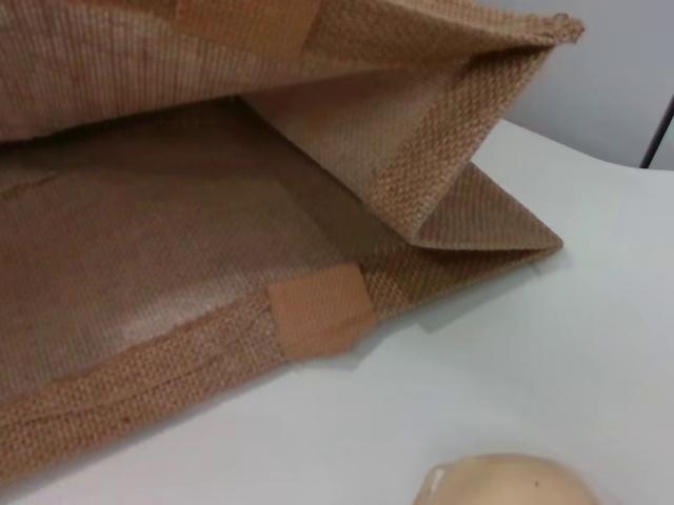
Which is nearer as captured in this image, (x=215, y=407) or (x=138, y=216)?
(x=215, y=407)

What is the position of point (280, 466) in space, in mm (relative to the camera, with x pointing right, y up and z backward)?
(-20, -69, -207)

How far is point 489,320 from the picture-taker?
247mm

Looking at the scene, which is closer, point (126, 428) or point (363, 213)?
point (126, 428)

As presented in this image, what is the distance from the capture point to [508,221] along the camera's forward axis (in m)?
0.261

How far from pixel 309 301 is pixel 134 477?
0.085 metres

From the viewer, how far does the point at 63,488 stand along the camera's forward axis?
0.201 meters

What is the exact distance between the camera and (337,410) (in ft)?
0.721

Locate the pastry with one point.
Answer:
(506, 483)

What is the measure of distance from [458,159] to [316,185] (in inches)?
4.64

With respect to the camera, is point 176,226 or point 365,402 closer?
point 365,402

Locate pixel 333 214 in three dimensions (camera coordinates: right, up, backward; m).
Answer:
(-0.005, 0.017, -0.278)

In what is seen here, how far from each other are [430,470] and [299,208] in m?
0.126

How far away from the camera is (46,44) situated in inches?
8.47

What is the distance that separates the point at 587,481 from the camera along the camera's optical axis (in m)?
0.205

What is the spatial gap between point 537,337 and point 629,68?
15.0cm

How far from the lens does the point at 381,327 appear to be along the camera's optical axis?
243mm

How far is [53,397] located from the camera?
0.218m
